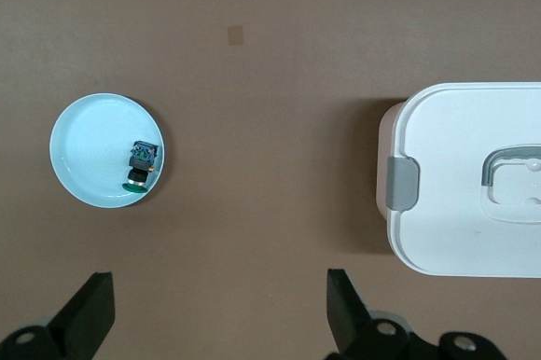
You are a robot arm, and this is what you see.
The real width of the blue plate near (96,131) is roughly 18.3 cm.
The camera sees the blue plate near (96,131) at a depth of 58.5 cm.
